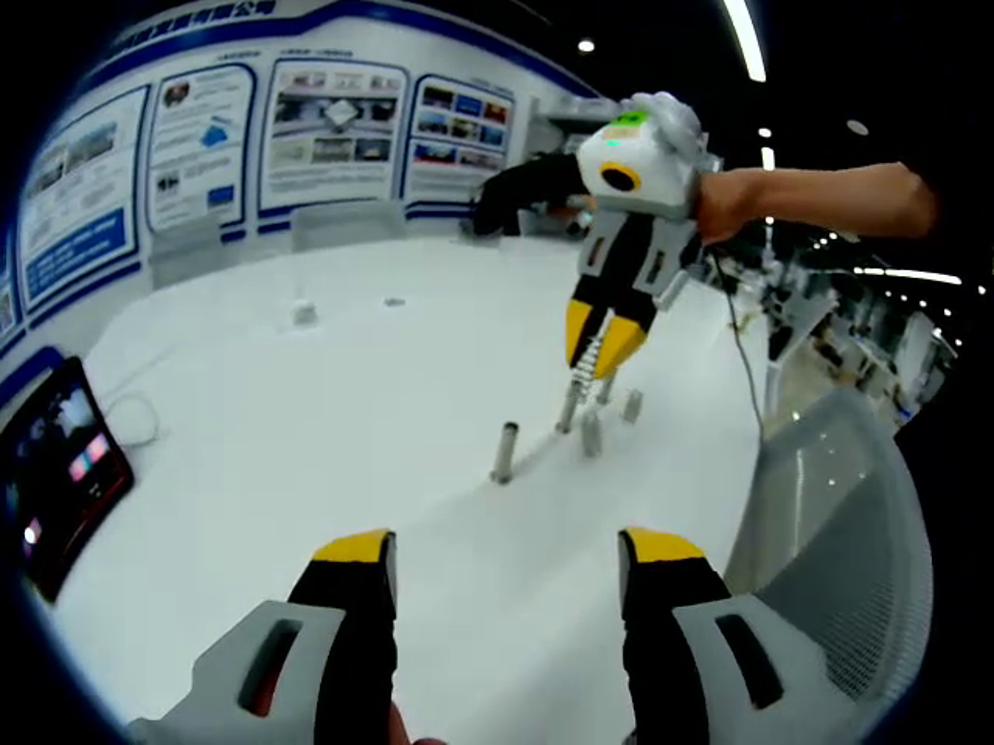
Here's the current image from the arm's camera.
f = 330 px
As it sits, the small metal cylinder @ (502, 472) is 57 millimeters tall.
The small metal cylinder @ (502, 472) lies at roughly 251 millimeters from the camera.
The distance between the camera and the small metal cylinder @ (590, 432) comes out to 328 millimeters.
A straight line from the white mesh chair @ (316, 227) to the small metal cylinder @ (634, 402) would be 1039 millimeters long.
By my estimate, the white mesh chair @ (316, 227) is 858 millimeters from the camera.
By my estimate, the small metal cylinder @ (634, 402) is 370 millimeters from the camera.
